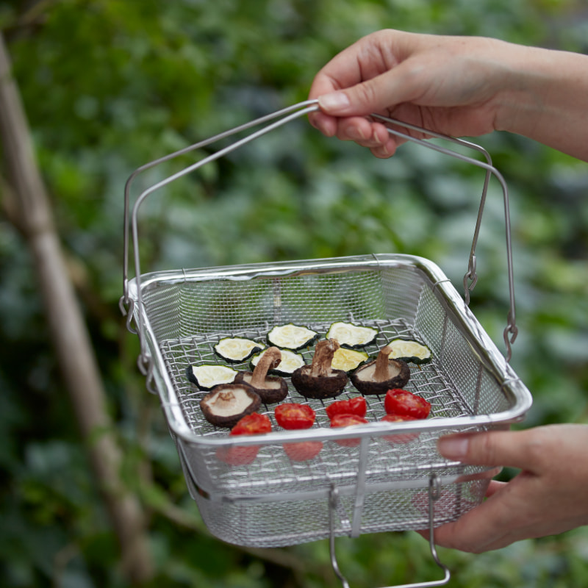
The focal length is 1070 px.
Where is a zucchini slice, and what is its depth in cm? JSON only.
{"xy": [284, 364], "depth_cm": 66.7}
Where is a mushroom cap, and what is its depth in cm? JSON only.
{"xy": [229, 403], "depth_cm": 62.0}
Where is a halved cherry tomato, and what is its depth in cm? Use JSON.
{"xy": [245, 429], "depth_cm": 59.1}
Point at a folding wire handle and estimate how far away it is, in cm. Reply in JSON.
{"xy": [254, 135], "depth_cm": 57.9}
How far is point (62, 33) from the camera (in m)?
0.875
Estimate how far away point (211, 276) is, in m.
0.701
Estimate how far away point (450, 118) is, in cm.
73.2
